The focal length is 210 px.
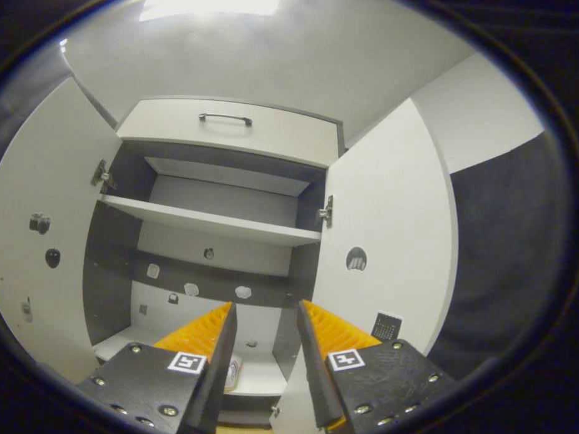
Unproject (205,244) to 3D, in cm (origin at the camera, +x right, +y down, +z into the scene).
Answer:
(-25.4, 9.7, 57.0)

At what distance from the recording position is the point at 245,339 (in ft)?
1.71

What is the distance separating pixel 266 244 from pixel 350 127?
1.95 metres

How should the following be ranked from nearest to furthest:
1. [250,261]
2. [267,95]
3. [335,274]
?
1. [335,274]
2. [250,261]
3. [267,95]

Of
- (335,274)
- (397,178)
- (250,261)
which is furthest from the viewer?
(250,261)

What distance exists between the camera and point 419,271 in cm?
14.3

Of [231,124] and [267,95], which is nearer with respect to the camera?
[231,124]

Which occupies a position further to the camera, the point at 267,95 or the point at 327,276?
the point at 267,95

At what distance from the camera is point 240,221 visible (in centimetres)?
35.0

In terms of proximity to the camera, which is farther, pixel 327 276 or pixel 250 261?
pixel 250 261

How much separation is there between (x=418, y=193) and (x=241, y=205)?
52.5 cm

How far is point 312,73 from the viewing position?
4.157 feet

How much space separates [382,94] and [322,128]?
5.419ft

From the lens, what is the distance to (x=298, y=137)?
0.39 meters

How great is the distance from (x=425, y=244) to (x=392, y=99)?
6.662ft

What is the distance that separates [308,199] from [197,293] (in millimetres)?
452

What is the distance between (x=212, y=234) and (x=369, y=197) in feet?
1.59

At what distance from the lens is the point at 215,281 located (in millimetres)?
547

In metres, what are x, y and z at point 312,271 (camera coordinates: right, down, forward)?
(0.051, 0.129, 0.411)

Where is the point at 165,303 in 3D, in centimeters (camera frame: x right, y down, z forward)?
(-37.7, 31.0, 48.7)

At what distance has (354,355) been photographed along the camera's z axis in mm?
65

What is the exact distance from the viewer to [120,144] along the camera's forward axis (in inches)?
11.80

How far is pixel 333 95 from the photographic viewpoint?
1.51 m
